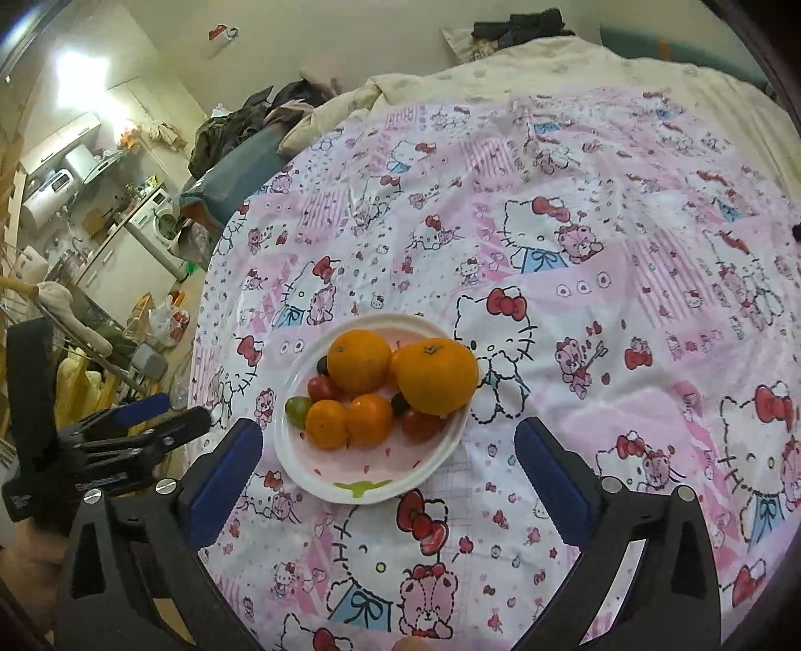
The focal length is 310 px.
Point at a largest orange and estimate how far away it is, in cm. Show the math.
Location: (438, 371)
Opposite edges: (397, 377), (478, 377)
Span in the image = 478 - 397 = 81 px
Real span ≈ 6.0 cm
Distance from the camera = focal length × real span / span in the image = 310 × 6.0 / 81 = 23.0 cm
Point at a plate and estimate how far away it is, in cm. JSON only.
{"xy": [374, 475], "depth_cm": 24.3}
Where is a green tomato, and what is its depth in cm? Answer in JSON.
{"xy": [299, 405], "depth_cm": 28.8}
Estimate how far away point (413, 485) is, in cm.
20.6
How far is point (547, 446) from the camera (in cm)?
8.6
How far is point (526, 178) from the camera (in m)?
0.369
